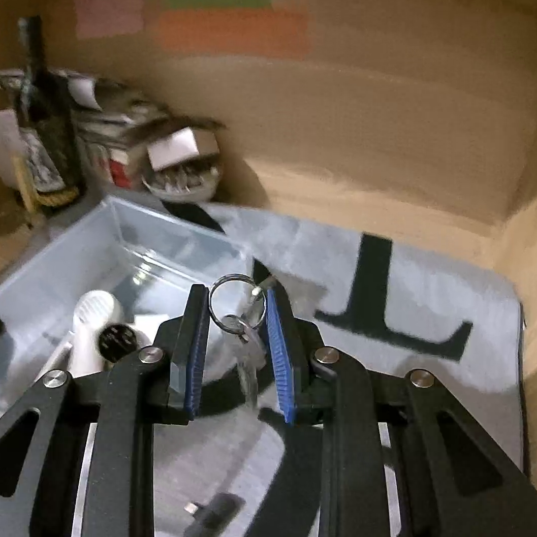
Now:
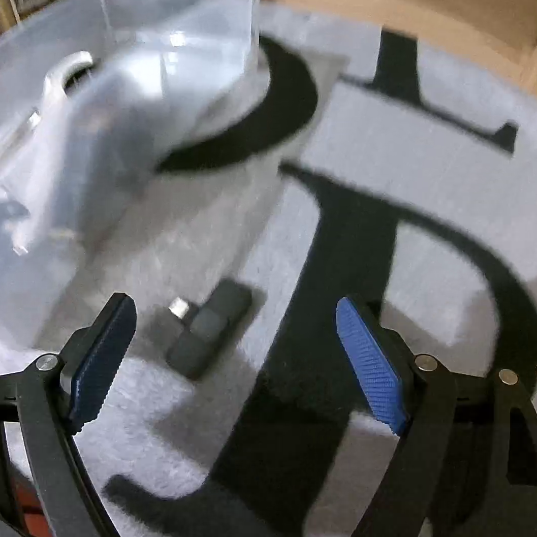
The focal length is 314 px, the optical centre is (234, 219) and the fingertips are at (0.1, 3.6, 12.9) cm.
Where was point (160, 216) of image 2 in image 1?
[175, 447]
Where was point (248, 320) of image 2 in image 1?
[233, 515]
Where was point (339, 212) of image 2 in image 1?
[296, 449]
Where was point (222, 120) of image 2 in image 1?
[217, 368]
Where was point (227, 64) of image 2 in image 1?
[223, 305]
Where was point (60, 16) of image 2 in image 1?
[79, 236]
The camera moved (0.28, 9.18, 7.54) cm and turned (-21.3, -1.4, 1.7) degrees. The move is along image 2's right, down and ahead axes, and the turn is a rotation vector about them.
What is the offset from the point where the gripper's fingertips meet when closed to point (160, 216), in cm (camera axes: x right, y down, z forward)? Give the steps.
In image 1: (175, 447)
Lens distortion: too large to triangulate
Depth by eye ≈ 15.4 cm
Right of the camera = (x − centre x) × depth / focal length = (160 − 234) × 15.4 / 314 = -3.6 cm
Down from the camera = (y − centre y) × depth / focal length = (216 − 219) × 15.4 / 314 = -0.1 cm
From the fingertips = (right, down, depth) − fingertips = (-3.6, -0.1, 15.4) − (0.1, 3.6, 12.9) = (-3.7, -3.7, 2.5) cm
Between the fingers? no
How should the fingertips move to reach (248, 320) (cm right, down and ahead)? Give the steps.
In image 1: (233, 515)
Lens distortion: too large to triangulate
Depth by eye ≈ 12.4 cm
Right of the camera = (x − centre x) × depth / focal length = (248 − 234) × 12.4 / 314 = 0.6 cm
Down from the camera = (y − centre y) × depth / focal length = (320 − 219) × 12.4 / 314 = 4.0 cm
From the fingertips = (right, down, depth) − fingertips = (0.6, 4.0, 12.4) − (0.1, 3.6, 12.9) = (0.5, 0.4, -0.5) cm
Between the fingers? yes
